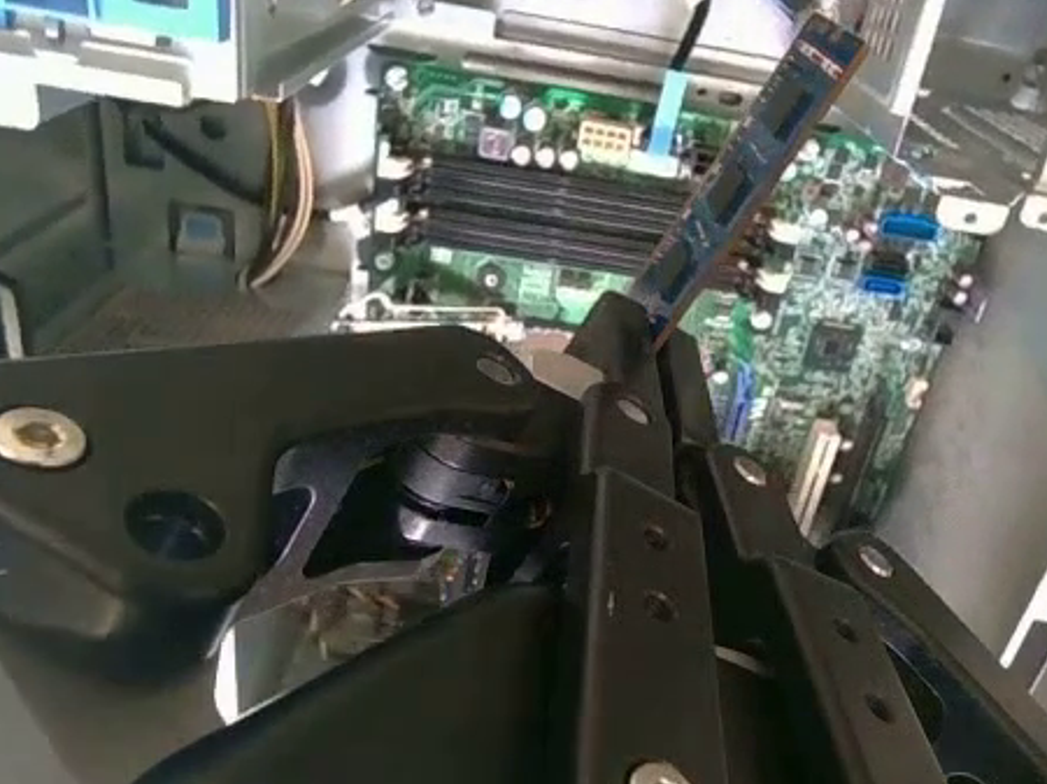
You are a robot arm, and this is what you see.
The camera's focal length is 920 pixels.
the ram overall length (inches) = 2.0
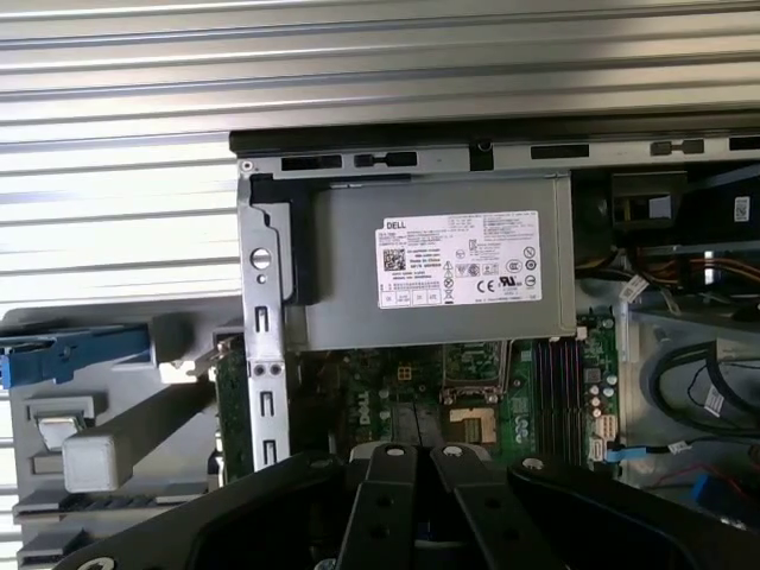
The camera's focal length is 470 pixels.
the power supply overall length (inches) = 4.8
